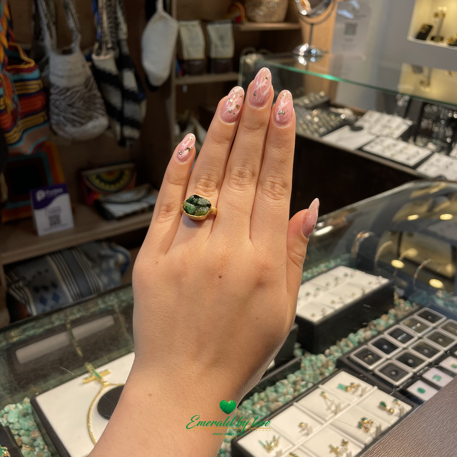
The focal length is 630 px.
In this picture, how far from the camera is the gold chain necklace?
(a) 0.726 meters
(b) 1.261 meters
a
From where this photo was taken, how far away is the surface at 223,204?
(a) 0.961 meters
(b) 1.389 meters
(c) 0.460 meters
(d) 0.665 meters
d
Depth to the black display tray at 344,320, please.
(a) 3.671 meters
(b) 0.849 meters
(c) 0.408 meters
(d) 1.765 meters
b
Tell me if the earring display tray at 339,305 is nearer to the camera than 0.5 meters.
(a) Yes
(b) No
b
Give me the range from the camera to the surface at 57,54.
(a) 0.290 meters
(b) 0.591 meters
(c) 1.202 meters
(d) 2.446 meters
c
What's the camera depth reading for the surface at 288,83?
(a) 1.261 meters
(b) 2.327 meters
a
